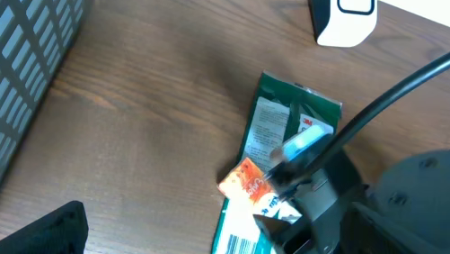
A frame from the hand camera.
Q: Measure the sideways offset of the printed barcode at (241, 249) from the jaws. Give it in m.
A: About 0.036 m to the right, I think.
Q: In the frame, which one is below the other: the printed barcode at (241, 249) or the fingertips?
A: In the frame, the printed barcode at (241, 249) is below the fingertips.
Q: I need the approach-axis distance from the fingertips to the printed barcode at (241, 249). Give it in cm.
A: 18.3 cm ahead.
